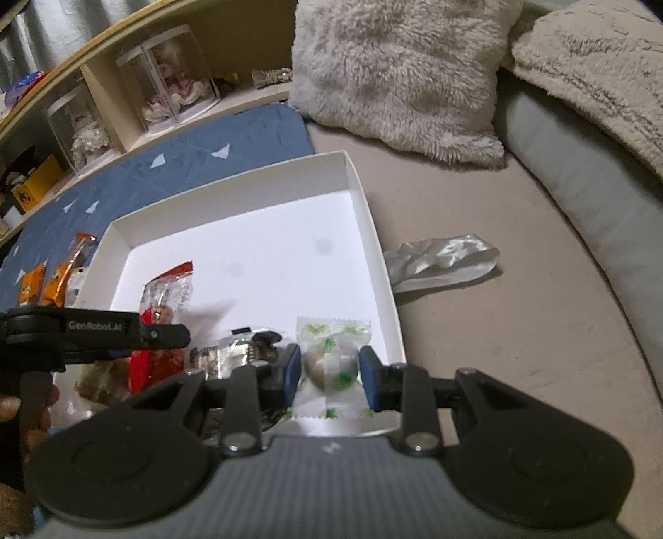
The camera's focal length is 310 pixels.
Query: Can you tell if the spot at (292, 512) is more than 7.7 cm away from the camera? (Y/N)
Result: N
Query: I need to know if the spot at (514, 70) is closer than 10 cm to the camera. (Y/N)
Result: N
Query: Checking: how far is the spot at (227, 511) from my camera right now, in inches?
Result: 1.5
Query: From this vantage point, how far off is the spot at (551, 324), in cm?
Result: 22.4
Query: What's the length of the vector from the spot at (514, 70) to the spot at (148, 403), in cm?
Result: 45.5
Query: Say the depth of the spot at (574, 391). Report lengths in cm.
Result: 18.3
